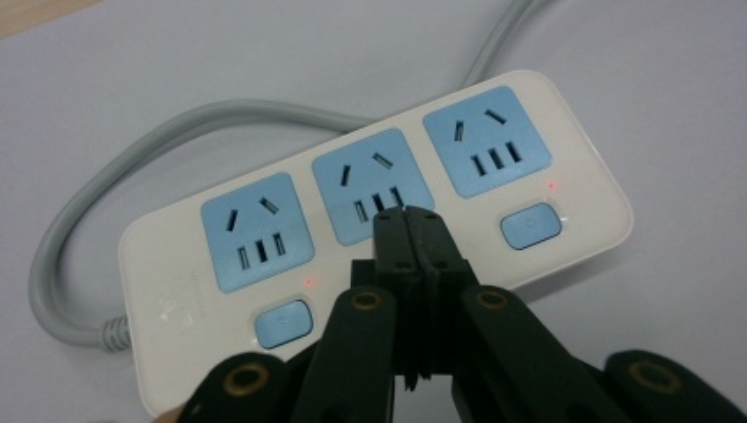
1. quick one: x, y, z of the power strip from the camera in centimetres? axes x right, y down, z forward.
(-4.6, 1.6, 12.7)
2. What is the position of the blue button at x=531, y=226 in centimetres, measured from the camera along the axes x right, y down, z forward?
(5.0, 0.5, 12.1)
